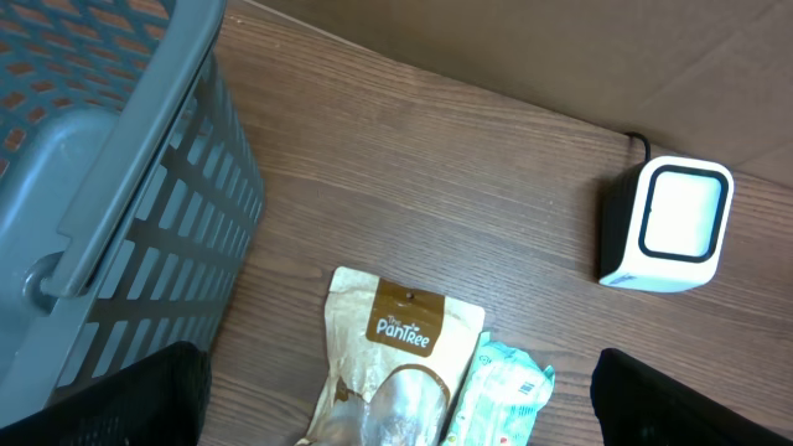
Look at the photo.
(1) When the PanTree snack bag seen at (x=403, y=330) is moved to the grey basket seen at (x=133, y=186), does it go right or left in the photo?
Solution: left
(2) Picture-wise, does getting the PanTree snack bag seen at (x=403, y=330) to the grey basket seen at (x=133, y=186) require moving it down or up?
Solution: up
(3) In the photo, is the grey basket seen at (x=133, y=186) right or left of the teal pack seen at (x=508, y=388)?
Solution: left
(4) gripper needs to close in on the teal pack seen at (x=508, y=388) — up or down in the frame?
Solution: down
